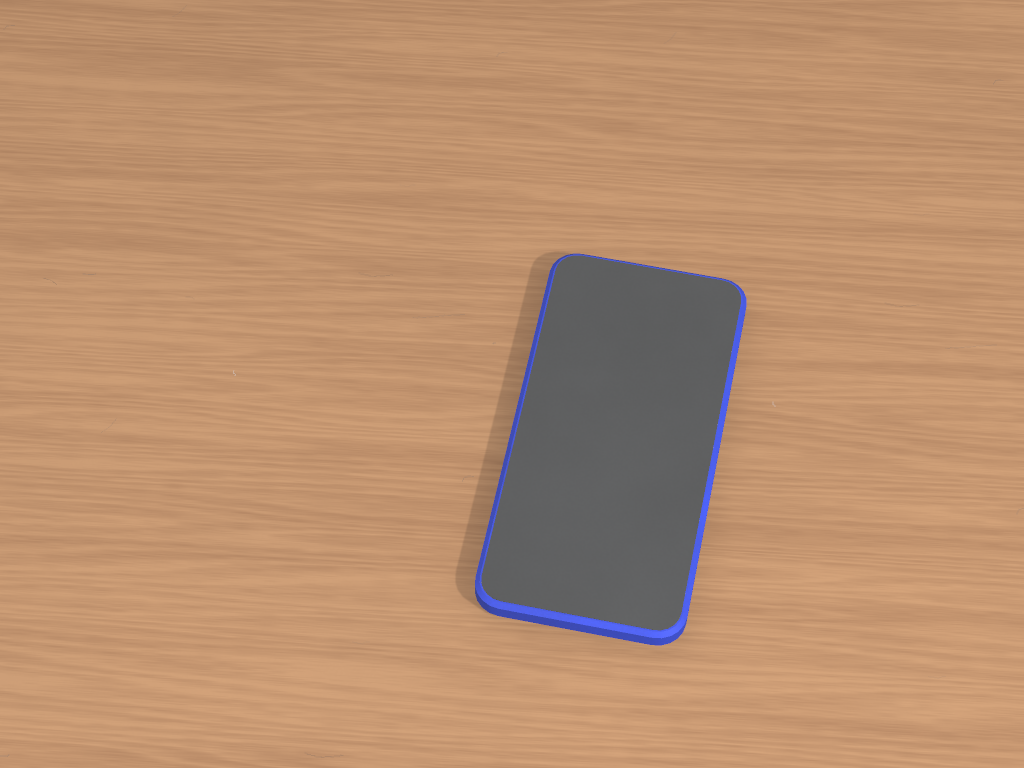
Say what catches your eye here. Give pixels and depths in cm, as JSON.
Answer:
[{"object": "phone", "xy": [613, 450], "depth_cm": 85.9}]

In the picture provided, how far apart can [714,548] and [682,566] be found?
1.8cm

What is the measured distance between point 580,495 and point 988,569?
135 millimetres

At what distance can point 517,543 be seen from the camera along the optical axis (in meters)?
0.839

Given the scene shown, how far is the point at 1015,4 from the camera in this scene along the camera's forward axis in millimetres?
979

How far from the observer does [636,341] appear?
0.883 m

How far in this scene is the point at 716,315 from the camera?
2.918 ft

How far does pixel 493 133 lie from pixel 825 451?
175mm

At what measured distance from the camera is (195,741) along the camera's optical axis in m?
0.808

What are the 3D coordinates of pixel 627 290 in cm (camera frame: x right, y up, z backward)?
(4.0, 3.2, -89.5)

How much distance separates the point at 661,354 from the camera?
88.0 cm

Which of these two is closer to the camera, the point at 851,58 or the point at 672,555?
the point at 672,555

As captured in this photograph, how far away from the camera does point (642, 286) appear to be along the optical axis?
896 millimetres

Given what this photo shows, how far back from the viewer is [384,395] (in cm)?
87.9

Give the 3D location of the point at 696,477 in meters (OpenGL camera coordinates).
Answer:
(0.061, -0.031, -0.854)

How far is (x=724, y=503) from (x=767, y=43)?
7.88 inches

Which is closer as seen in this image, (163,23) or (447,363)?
(447,363)

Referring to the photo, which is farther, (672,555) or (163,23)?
(163,23)
